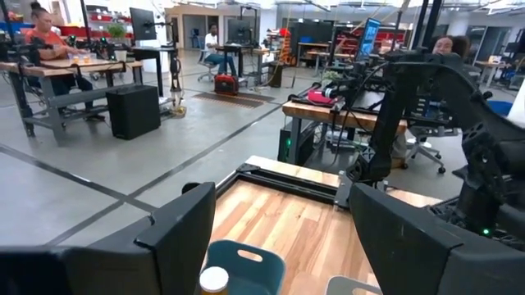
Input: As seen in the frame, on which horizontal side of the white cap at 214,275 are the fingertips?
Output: right
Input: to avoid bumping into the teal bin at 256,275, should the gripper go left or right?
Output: right
